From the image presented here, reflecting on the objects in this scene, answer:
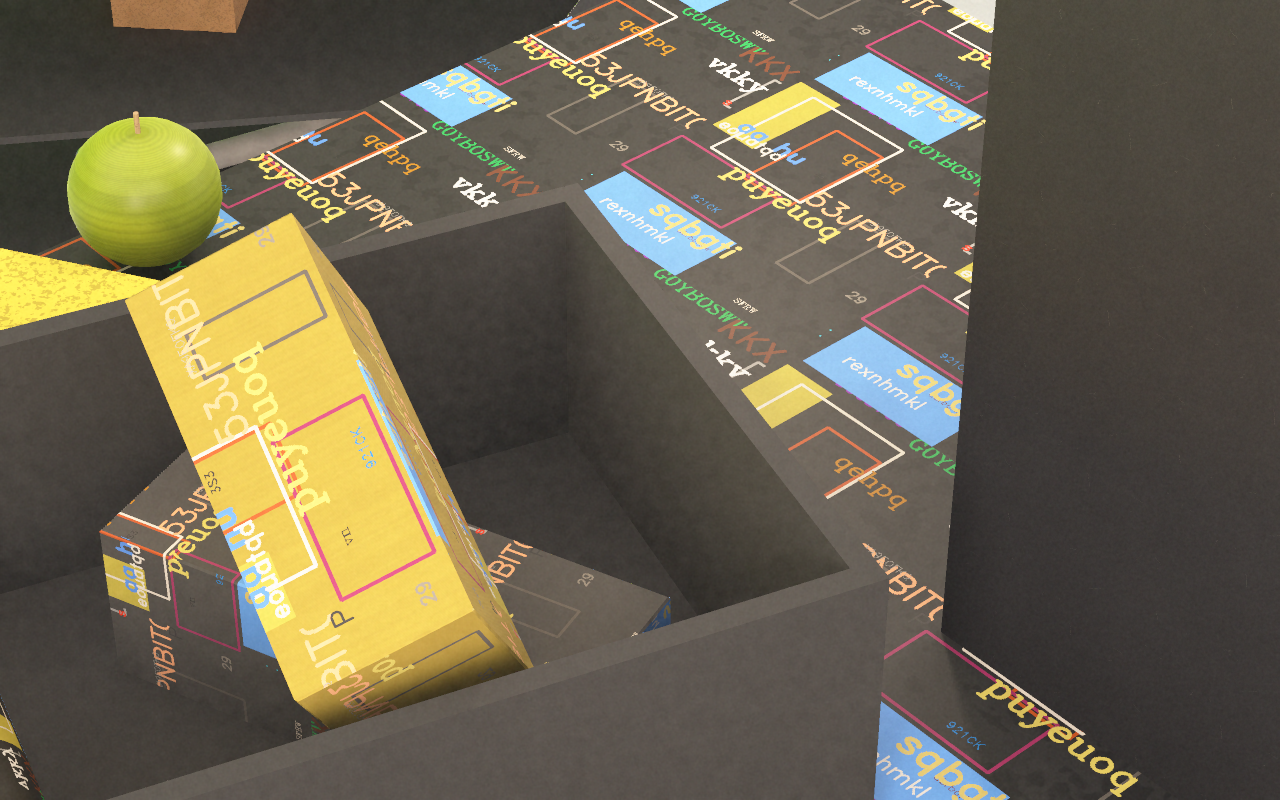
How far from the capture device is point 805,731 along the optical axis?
41.18 inches

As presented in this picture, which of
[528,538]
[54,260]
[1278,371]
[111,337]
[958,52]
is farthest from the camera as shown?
[958,52]

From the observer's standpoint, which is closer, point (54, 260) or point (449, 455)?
point (449, 455)

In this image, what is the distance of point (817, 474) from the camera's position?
4.099 feet

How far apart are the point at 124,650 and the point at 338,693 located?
19.2 centimetres

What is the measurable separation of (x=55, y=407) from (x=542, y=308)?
0.659ft

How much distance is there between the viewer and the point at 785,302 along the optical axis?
4.408 feet

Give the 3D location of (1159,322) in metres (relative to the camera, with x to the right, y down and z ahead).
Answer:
(0.172, -0.026, 1.004)

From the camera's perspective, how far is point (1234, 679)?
41.39 inches

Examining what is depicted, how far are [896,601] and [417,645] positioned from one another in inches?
10.92

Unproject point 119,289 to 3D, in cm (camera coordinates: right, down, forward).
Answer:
(-22.5, -4.8, 130.9)

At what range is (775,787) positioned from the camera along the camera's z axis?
1.06 meters

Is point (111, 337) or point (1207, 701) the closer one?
point (1207, 701)

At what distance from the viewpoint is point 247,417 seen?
1007mm

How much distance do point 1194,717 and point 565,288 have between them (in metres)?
0.31

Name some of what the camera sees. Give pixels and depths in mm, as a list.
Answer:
- box [323, 480]: 993 mm

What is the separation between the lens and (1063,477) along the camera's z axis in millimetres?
1077

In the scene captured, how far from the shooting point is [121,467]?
1175mm
